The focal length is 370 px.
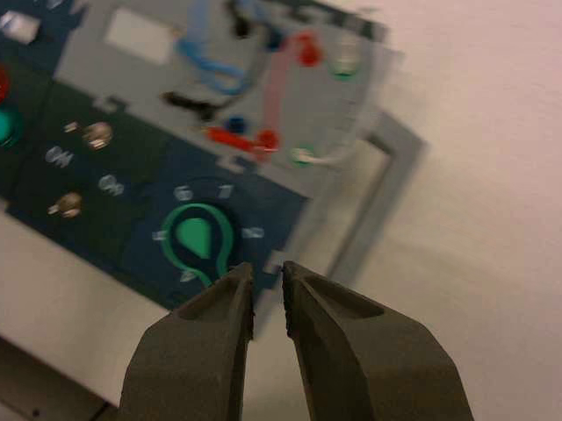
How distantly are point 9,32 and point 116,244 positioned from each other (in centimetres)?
16.9

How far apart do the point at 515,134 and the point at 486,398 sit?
20.5cm

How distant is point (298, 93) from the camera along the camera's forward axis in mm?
228

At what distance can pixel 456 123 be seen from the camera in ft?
0.984

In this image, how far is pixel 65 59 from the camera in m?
0.246

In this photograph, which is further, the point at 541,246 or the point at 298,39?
the point at 541,246

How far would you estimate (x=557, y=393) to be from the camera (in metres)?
0.300

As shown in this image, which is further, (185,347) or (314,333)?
(314,333)

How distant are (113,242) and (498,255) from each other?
286 millimetres

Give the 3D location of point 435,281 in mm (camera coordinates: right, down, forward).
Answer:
(121, 57, 307)

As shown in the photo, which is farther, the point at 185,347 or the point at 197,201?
the point at 197,201

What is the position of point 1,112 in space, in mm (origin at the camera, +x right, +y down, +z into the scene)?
(-200, -70, 248)

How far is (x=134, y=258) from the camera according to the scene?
24.7cm

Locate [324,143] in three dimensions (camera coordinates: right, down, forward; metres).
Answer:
(0.025, -0.040, 0.227)

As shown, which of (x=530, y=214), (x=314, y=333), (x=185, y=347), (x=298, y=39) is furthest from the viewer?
(x=530, y=214)

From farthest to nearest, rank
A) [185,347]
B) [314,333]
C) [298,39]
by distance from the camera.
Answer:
[298,39], [314,333], [185,347]

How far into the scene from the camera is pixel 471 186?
0.987 ft

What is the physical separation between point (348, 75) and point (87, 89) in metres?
0.174

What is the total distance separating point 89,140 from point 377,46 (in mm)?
195

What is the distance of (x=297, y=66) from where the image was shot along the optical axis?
227 mm

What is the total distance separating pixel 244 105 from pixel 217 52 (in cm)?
3.9

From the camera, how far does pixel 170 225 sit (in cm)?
22.0

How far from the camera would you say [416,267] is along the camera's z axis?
1.010 feet
